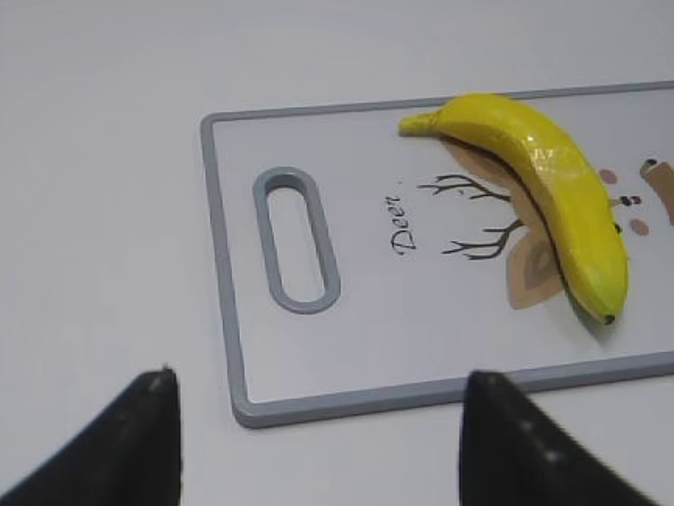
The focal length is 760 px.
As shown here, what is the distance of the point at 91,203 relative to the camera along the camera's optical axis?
455mm

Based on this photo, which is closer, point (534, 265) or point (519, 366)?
point (519, 366)

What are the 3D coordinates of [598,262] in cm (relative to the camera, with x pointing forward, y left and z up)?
(41.2, -13.8, -0.5)

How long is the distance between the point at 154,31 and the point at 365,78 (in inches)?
6.47

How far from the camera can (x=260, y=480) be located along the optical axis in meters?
0.36

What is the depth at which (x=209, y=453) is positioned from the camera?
362 millimetres

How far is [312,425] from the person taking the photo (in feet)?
1.23

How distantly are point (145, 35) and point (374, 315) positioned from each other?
29.7 cm

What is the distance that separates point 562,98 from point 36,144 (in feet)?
1.17

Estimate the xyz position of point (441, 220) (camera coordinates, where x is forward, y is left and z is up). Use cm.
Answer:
(46.0, -6.2, 2.0)

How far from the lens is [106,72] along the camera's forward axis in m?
0.53

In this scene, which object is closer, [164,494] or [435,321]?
[164,494]

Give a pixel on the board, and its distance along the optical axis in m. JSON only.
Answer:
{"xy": [234, 281], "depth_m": 0.422}

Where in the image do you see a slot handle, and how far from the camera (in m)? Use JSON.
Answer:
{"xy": [296, 238], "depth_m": 0.448}

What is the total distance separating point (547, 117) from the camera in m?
0.48

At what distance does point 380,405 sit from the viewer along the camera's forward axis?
382mm

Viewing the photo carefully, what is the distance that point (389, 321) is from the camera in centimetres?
41.2

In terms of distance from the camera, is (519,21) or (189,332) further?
(519,21)

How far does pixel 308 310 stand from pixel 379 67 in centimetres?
22.6
